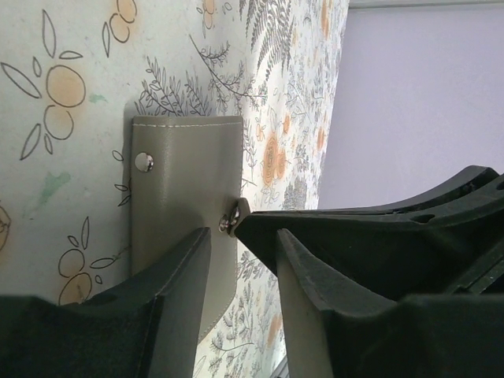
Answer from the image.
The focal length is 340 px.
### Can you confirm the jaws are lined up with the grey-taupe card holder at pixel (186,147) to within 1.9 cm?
no

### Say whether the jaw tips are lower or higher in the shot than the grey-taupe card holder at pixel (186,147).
lower

